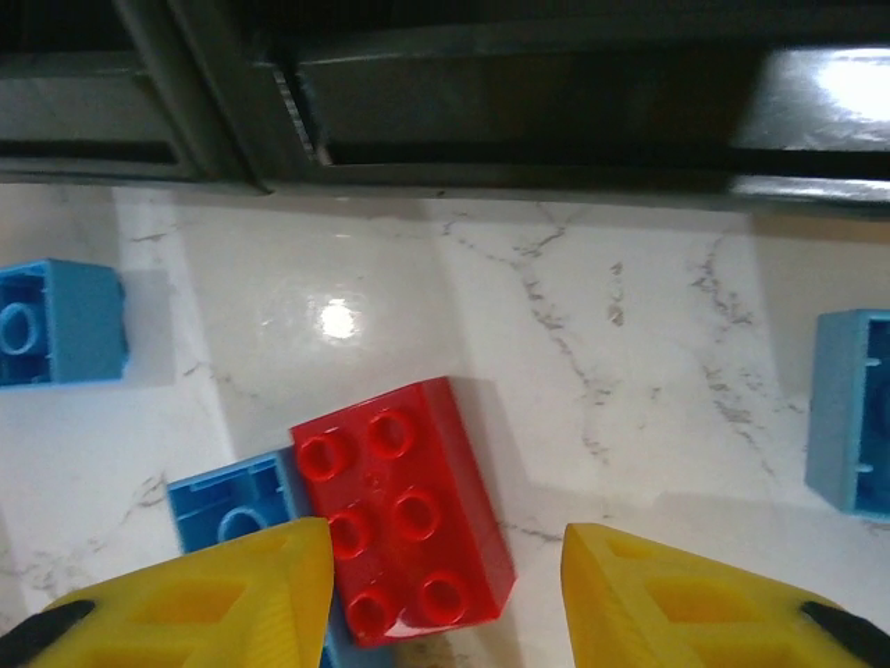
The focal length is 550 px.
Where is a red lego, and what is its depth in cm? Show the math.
Location: (397, 501)
Edges: (369, 400), (442, 631)
Size in the image = sqrt((442 - 369)^2 + (631 - 400)^2) = 242 px
Real size: about 4.6 cm
Distance = focal length * real size / size in the image = 550 * 4.6 / 242 = 10.5 cm
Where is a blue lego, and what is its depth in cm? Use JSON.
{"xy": [230, 508], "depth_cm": 12.4}
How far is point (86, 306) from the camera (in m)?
0.14
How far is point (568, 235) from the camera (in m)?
0.12
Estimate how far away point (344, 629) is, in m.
0.11
